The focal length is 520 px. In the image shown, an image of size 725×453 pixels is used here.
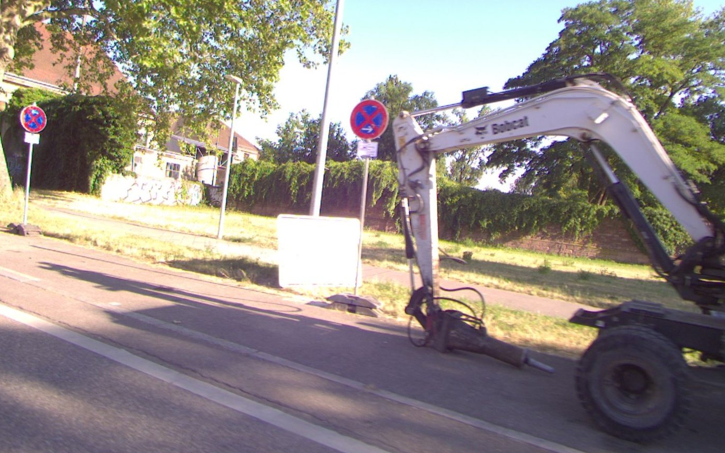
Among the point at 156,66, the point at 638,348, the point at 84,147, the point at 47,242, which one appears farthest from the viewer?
the point at 84,147

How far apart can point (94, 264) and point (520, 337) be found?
742 centimetres

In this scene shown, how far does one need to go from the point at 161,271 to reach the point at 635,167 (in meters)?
7.74

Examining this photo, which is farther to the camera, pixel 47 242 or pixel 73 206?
pixel 73 206

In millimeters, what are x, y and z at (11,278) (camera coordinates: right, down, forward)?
(-5166, 735, 7413)

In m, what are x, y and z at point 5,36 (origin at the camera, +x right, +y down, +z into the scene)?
(-10.33, -5.30, 14.48)

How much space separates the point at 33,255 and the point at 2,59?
8351 mm

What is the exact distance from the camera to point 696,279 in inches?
192

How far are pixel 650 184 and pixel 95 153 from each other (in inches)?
1113

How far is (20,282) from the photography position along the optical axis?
7.20 metres

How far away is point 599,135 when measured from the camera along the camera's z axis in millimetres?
5313

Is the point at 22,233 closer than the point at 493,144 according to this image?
No

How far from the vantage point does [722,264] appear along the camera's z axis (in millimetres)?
4756

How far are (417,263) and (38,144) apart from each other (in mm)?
31574

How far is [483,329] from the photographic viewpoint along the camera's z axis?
7.11 metres

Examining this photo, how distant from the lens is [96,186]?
2774cm

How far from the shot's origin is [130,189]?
30.3m

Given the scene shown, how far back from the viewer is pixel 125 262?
987cm

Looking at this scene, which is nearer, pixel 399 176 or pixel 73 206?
pixel 399 176

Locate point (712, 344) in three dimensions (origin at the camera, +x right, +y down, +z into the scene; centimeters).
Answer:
(299, 97, 457)

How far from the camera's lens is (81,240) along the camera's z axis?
11.4 metres

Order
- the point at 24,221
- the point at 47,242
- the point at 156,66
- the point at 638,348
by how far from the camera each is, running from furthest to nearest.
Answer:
the point at 24,221 → the point at 47,242 → the point at 156,66 → the point at 638,348

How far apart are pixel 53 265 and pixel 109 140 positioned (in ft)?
68.6
